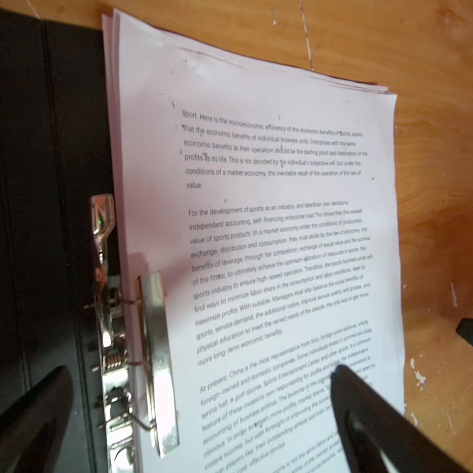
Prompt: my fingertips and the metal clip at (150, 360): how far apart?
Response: It's 23mm.

